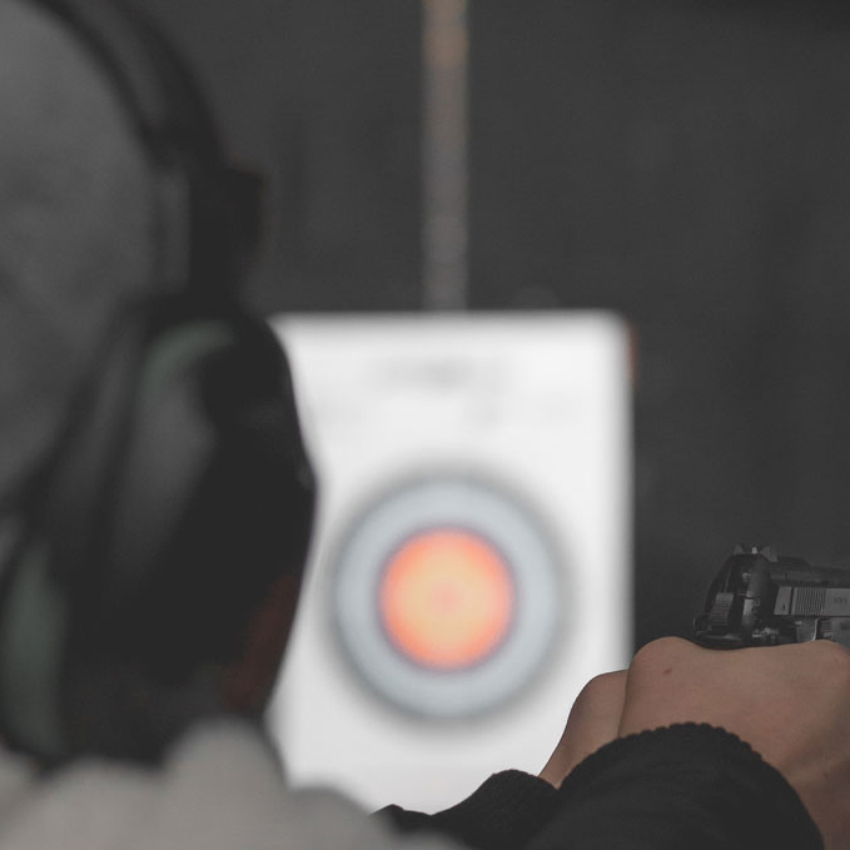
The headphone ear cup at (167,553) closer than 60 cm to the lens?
Yes.
